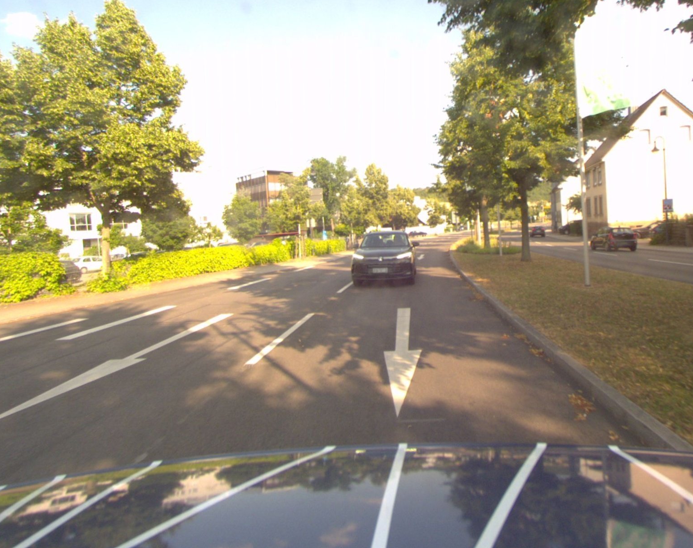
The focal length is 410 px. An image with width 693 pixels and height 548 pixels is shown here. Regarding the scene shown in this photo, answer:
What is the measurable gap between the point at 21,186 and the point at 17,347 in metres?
7.47

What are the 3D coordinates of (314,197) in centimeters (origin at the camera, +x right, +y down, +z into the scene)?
(-197, -549, 2931)

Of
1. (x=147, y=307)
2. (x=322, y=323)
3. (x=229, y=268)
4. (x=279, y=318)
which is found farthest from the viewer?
(x=229, y=268)

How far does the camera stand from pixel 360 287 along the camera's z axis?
1224 cm

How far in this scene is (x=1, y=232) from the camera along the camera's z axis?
21266 millimetres

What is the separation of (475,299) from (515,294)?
938mm

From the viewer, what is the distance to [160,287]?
1547 centimetres

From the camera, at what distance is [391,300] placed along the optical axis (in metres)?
10.0

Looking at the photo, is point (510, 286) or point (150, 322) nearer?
point (150, 322)

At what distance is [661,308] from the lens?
260 inches

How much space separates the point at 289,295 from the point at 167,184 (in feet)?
23.8

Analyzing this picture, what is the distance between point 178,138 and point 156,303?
483 centimetres

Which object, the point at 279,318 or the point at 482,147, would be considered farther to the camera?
the point at 482,147

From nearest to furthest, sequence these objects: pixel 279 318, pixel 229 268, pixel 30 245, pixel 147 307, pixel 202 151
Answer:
1. pixel 279 318
2. pixel 147 307
3. pixel 202 151
4. pixel 229 268
5. pixel 30 245

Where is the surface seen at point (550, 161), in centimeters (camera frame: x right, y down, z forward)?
(670, -365, 1227)

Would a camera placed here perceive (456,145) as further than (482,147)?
Yes

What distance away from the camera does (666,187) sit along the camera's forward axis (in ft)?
101

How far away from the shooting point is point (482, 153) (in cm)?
1251

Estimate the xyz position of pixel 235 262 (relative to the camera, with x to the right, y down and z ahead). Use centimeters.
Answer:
(-498, -61, 2024)

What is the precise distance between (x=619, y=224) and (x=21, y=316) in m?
38.2

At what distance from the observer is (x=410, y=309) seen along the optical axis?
8831 mm

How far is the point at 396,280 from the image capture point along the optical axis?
1133 centimetres

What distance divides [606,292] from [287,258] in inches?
740
